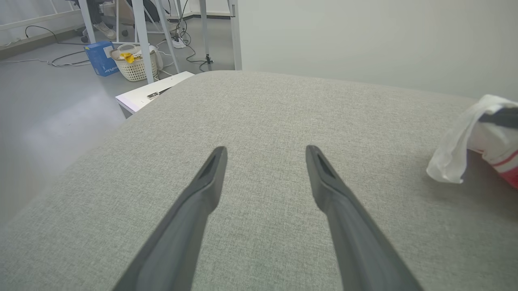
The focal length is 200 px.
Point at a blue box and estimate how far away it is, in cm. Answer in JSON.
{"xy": [98, 49], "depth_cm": 112.3}
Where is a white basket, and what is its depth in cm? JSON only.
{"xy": [132, 70], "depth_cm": 107.8}
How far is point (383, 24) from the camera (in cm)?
46.7
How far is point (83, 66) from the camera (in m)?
1.36
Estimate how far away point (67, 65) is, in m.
1.39
